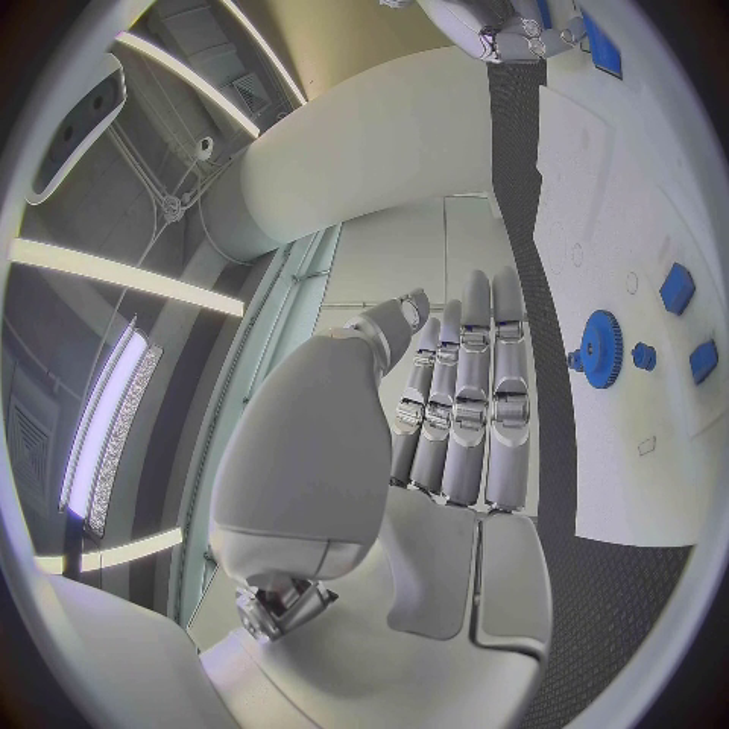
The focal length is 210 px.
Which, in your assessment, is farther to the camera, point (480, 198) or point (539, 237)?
point (480, 198)

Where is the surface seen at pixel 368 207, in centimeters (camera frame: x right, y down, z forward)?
(0.3, -80.3, 115.9)

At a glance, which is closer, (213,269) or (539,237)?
(539,237)

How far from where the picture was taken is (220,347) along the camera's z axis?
1.475 m

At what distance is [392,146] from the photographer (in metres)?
0.847

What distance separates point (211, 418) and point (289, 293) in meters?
1.143

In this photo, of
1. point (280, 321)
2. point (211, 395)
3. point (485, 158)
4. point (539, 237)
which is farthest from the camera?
point (280, 321)

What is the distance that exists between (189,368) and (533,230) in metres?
2.124

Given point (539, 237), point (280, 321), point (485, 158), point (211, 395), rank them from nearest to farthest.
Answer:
1. point (539, 237)
2. point (485, 158)
3. point (211, 395)
4. point (280, 321)

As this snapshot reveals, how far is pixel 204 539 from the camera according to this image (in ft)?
3.779

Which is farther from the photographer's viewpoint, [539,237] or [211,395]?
[211,395]

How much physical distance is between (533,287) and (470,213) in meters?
1.384

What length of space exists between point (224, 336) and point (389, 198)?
1.546m

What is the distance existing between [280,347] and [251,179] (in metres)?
1.085

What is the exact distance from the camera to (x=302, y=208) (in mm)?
1205

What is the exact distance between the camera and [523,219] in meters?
0.314

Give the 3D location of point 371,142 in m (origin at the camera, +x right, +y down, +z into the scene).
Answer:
(0.019, -0.944, 0.846)

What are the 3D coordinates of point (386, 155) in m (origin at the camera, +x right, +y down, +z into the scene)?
(0.101, -0.907, 0.892)

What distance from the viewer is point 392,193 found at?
1.065 metres

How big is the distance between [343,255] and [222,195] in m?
1.072

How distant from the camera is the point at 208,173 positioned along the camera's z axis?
47.79 inches

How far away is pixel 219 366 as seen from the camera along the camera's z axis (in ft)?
4.573

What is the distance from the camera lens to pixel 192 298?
100.4 cm
